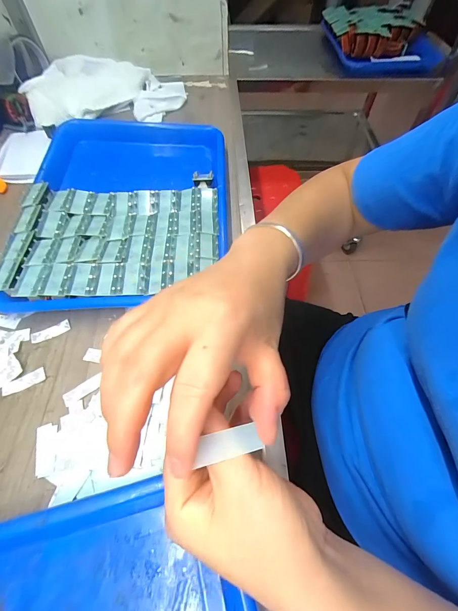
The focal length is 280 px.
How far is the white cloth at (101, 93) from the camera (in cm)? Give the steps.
Opposite edges: (22, 93), (184, 86)
Physical span ≈ 30.0 cm
Span in pixels = √((184 - 22)² + (93 - 86)²) = 162 px
Distance = focal length × physical span / span in pixels = 280 × 30.0 / 162 = 51.9 cm
